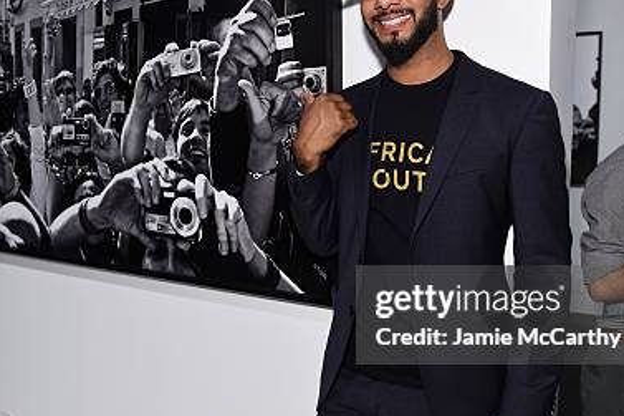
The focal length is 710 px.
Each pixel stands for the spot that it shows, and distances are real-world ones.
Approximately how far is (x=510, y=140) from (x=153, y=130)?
1.20 meters

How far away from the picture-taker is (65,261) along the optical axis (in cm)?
260

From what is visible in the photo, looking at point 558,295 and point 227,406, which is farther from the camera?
point 227,406

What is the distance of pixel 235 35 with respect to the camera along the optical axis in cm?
199

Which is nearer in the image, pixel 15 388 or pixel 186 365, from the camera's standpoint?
pixel 186 365

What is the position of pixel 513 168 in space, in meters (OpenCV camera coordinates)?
(0.40, -0.08, 1.42)

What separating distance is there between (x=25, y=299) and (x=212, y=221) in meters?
1.22

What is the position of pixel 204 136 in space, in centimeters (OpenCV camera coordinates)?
(-32, -21, 209)

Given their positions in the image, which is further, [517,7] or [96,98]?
[96,98]

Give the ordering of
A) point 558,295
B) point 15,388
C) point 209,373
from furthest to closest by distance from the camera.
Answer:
point 15,388 > point 209,373 > point 558,295

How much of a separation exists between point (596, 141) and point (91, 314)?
4218 mm

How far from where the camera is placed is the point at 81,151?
8.06ft

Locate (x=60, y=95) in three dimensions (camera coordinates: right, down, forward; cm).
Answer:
(-92, -41, 251)

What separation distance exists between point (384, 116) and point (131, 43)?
1.06 meters

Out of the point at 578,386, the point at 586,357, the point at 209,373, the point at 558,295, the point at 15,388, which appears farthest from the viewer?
the point at 578,386

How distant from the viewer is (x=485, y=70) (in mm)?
1506

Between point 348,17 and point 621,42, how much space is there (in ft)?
13.3

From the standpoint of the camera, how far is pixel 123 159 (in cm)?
231

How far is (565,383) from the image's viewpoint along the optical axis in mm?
4587

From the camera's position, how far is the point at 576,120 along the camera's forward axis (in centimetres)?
554

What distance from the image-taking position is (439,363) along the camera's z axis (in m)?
1.48

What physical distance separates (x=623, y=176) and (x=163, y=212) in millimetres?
1328

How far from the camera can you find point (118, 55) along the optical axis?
7.53 ft
